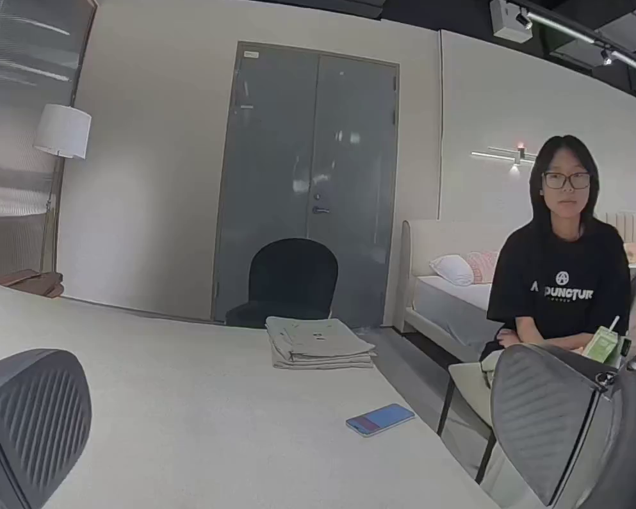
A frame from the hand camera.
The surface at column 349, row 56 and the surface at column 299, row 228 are 1.5 m apart.
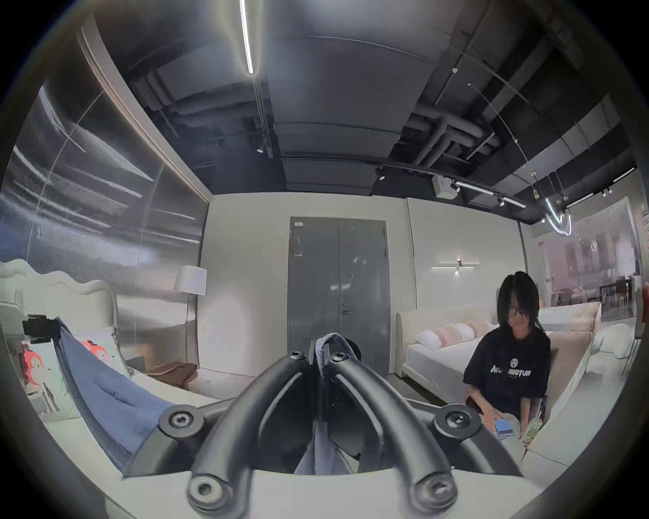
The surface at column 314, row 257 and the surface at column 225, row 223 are 1.5 m apart.
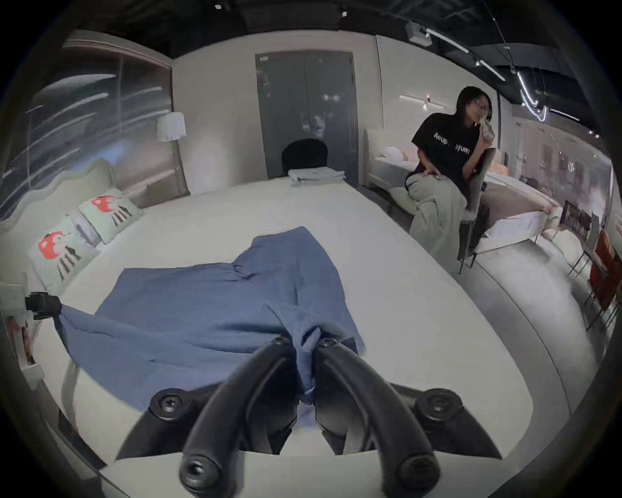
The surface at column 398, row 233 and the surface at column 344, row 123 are 2.6 m apart.
